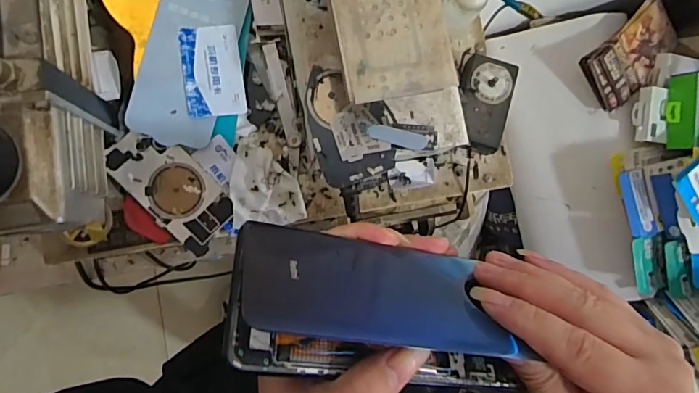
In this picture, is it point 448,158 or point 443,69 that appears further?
point 448,158

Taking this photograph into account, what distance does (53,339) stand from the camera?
56.26 inches

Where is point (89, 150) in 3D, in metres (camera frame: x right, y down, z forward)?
(-0.206, -0.036, 0.361)

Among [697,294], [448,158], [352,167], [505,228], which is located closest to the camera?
[352,167]

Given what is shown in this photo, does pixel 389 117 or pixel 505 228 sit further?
pixel 505 228

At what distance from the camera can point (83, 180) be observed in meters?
0.343

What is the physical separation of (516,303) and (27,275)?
74.0 centimetres

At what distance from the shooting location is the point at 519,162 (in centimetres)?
100.4

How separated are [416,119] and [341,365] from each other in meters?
0.239

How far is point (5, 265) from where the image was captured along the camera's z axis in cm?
68.2

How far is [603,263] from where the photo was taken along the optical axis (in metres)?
0.958

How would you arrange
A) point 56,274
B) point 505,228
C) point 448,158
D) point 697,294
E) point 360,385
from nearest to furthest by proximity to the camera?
point 360,385 < point 448,158 < point 56,274 < point 697,294 < point 505,228

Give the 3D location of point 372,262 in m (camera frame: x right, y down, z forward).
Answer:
(0.013, 0.036, 0.252)

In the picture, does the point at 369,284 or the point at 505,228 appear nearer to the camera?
the point at 369,284

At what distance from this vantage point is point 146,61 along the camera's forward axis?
425mm

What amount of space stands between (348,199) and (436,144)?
0.299 feet

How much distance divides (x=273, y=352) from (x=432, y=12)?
0.883 feet

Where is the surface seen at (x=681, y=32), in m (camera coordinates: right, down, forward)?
(0.679, -0.335, 0.932)

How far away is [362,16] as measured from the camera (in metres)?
0.340

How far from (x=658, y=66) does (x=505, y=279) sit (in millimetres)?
906

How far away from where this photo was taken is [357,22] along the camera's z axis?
13.36 inches

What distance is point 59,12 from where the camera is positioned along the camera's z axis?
34.9 cm

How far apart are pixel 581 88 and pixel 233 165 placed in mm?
783
